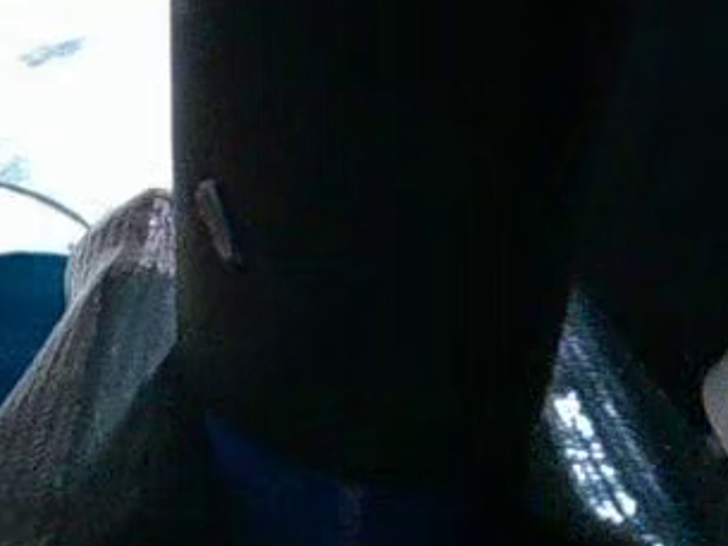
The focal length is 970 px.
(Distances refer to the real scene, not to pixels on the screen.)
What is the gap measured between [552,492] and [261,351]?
0.020m

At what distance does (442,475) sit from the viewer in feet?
0.206

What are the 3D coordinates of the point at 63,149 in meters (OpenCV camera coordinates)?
(-0.397, -0.163, 1.246)

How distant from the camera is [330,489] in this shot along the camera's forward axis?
6.3cm

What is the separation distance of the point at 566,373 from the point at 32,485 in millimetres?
35

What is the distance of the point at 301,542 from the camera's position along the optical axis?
6.5 cm

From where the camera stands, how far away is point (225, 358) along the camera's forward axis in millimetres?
61

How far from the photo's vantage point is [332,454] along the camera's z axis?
2.41 inches

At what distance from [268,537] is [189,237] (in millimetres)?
21

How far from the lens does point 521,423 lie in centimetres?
6.4

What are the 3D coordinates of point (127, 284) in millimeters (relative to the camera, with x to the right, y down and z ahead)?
(-17, 1, 67)

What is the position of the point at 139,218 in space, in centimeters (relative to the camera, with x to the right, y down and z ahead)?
(-1.7, -0.4, 7.4)

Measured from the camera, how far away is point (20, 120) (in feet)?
4.123

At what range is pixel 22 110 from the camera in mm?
1274

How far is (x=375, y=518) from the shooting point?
2.51 inches
